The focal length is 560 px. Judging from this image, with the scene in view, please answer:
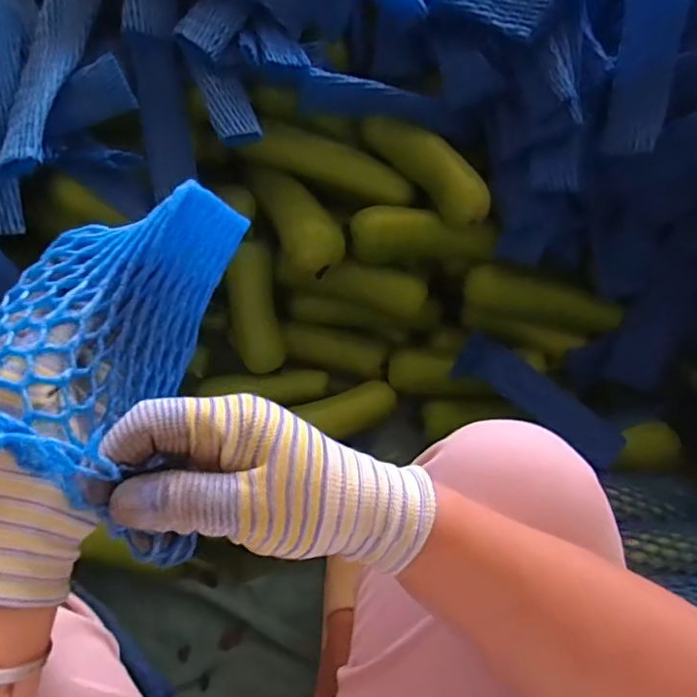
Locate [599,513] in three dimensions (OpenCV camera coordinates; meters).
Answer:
(0.151, 0.100, 0.351)

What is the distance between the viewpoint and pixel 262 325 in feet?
2.400

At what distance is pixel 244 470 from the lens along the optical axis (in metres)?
0.234

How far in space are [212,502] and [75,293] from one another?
0.115 metres

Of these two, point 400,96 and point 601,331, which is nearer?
point 400,96

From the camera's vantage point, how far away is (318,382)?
776mm

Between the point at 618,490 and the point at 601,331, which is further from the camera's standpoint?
the point at 601,331

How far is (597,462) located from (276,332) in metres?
0.424

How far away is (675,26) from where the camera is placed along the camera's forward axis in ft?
1.902

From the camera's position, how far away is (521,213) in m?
0.662

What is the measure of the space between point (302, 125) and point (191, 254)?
48.2 centimetres

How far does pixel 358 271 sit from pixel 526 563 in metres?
0.479

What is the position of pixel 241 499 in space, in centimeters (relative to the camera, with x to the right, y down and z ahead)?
(-4.4, 6.1, 22.5)

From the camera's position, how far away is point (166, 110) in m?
0.598

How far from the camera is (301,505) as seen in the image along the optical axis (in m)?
0.231

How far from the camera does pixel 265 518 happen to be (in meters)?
0.226

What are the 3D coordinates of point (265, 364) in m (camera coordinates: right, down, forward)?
(-0.112, 0.021, 0.741)

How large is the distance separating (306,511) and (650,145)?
554mm

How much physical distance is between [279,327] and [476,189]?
0.302 m

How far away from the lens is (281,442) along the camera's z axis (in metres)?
0.237

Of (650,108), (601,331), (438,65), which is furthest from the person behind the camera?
(601,331)

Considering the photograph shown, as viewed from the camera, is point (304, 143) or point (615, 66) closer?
point (615, 66)

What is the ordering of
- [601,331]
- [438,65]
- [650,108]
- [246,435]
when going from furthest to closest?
[601,331] → [438,65] → [650,108] → [246,435]
